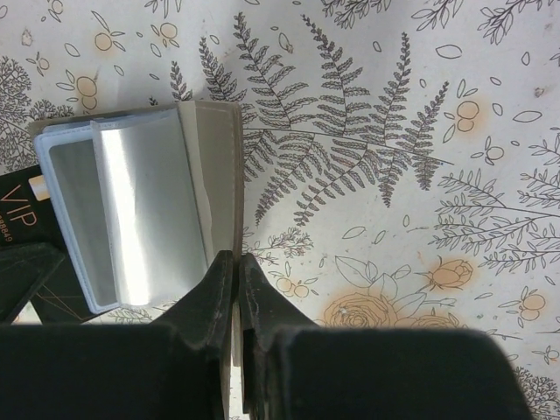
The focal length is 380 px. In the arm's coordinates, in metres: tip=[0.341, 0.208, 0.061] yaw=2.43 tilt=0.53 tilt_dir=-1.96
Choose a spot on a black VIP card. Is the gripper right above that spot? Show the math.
Black VIP card: at (12, 196)
Where the gripper would land: (257, 209)
Error right in the image ≈ -0.105 m
Error up in the image ≈ 0.018 m
Image right, in the arm's axes = (cos(yaw), sin(yaw)) = (cos(2.43), sin(2.43)) = (-0.757, 0.653)
Image up, in the arm's axes = (-sin(yaw), cos(yaw)) = (-0.653, -0.757)
Move = error right * image right + error up * image up = -0.105 * (-0.757, 0.653) + 0.018 * (-0.653, -0.757) = (0.068, -0.082) m
New position = tip + move = (0.341, 0.208) + (0.068, -0.082) = (0.409, 0.126) m
Length of the move = sqrt(0.068^2 + (-0.082)^2) = 0.107 m
Lined up (within 0.02 m)? 0.107 >= 0.02, so no
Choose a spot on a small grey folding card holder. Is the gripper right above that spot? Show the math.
Small grey folding card holder: at (141, 166)
Where the gripper would land: (257, 209)
Error right in the image ≈ -0.047 m
Error up in the image ≈ 0.031 m
Image right, in the arm's axes = (cos(yaw), sin(yaw)) = (cos(2.43), sin(2.43)) = (-0.757, 0.653)
Image up, in the arm's axes = (-sin(yaw), cos(yaw)) = (-0.653, -0.757)
Move = error right * image right + error up * image up = -0.047 * (-0.757, 0.653) + 0.031 * (-0.653, -0.757) = (0.015, -0.054) m
New position = tip + move = (0.341, 0.208) + (0.015, -0.054) = (0.356, 0.154) m
Length of the move = sqrt(0.015^2 + (-0.054)^2) = 0.056 m
Lined up (within 0.02 m)? 0.056 >= 0.02, so no
